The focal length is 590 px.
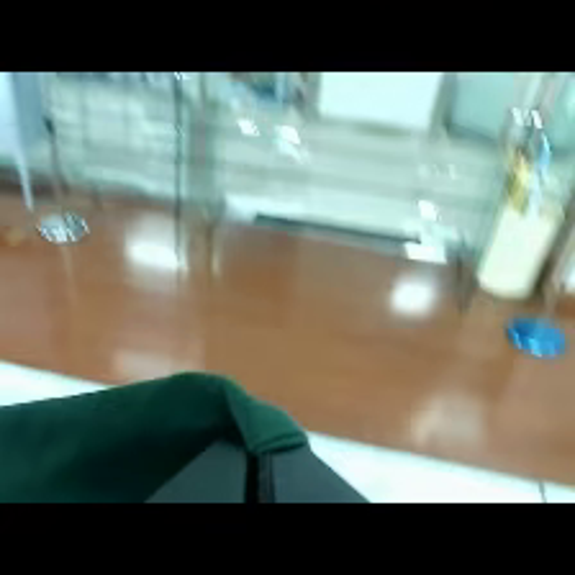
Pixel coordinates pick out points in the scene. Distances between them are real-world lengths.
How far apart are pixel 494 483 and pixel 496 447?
116mm

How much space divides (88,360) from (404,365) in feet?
2.099

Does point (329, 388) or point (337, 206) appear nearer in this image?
point (329, 388)

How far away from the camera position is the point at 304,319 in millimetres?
1337

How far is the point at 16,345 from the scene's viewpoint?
1183 mm

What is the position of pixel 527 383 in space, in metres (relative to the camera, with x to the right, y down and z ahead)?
(0.563, 0.129, 1.195)

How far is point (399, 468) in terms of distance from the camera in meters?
0.933

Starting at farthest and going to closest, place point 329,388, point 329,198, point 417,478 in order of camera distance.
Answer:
1. point 329,198
2. point 329,388
3. point 417,478

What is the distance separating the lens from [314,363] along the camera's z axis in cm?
120.1

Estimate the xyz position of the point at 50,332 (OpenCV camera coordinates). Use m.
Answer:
(-0.417, 0.026, 1.231)

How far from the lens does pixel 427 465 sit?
94.4 cm

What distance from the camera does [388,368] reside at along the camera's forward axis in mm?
1205

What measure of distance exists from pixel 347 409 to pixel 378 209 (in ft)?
2.988

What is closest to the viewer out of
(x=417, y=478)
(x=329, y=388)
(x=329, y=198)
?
(x=417, y=478)

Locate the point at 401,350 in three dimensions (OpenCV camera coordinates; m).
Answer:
(0.327, 0.065, 1.262)

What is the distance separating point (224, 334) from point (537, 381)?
653mm

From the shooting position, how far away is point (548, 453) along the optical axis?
1026mm

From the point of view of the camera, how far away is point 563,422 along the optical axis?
110.3 cm

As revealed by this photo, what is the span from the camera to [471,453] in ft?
3.311

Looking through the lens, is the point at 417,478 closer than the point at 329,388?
Yes

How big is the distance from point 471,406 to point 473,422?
0.146 ft

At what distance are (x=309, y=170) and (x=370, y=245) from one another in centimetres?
31.8

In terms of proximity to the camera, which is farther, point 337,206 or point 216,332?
point 337,206
